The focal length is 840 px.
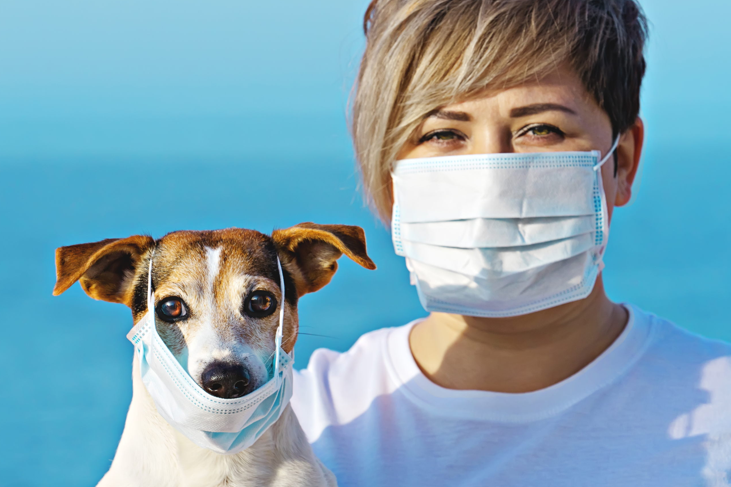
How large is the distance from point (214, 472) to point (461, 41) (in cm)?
142

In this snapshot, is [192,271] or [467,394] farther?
[467,394]

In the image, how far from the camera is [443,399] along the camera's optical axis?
2.63 metres

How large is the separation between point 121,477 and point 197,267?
1.83 ft

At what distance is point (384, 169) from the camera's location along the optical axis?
285 centimetres

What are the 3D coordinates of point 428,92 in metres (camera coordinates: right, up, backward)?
(0.19, 0.46, -2.54)

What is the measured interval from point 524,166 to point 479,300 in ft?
1.45

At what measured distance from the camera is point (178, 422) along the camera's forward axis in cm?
194

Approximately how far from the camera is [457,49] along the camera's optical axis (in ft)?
8.27

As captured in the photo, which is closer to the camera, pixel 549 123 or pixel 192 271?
pixel 192 271

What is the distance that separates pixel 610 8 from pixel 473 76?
1.93ft

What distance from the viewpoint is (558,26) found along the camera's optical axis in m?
2.53

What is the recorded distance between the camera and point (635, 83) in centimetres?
279

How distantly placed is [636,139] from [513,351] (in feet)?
2.90

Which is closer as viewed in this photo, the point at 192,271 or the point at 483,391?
the point at 192,271

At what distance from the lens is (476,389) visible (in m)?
2.69

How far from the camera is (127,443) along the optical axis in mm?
2159

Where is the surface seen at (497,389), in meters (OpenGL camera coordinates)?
(0.42, -0.47, -2.67)

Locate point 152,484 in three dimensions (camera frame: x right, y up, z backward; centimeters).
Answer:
(-53, -60, -210)

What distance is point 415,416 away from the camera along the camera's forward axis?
2617mm

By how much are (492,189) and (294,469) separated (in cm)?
102
